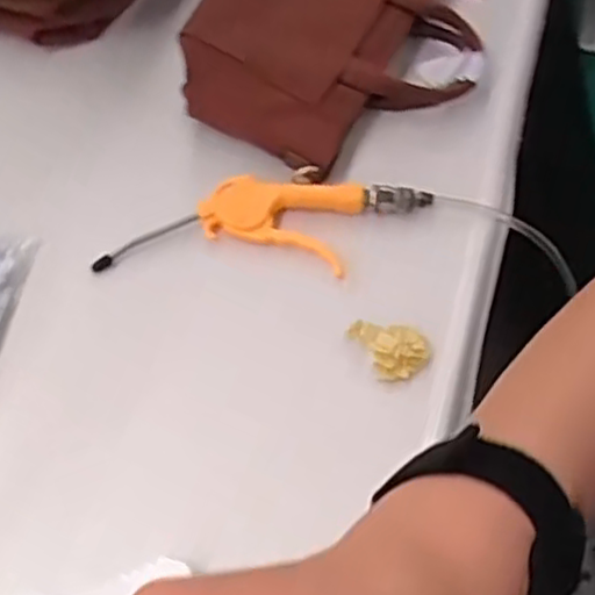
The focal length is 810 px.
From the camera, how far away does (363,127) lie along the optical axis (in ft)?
2.449

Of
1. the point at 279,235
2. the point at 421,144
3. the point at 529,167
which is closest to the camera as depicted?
the point at 279,235

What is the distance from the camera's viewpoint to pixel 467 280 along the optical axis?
0.696 m

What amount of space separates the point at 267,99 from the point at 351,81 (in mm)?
85

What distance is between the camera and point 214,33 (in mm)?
691

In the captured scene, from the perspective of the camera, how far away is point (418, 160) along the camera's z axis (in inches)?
30.50

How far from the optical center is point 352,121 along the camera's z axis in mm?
737

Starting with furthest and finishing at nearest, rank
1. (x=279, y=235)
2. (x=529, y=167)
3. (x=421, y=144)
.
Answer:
(x=529, y=167), (x=421, y=144), (x=279, y=235)

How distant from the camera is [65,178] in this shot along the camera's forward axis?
811 millimetres

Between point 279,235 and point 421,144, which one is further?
point 421,144

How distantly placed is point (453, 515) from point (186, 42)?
56.7cm

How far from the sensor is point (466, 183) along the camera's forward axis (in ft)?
2.599

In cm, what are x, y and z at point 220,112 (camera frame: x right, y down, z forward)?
(-6.7, -16.0, 70.3)

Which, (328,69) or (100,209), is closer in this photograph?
(328,69)

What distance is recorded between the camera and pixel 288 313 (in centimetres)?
70.3

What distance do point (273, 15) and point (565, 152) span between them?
88.6cm

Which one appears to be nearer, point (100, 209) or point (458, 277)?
point (458, 277)

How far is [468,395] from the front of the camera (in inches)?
28.54

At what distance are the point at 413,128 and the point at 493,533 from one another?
22.09 inches

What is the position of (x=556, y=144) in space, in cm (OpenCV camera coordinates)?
(45.6, -26.9, 142.4)

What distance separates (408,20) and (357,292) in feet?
0.933

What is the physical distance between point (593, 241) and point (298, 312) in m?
1.057

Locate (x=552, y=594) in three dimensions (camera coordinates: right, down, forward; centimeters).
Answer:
(8.0, 9.3, 25.5)
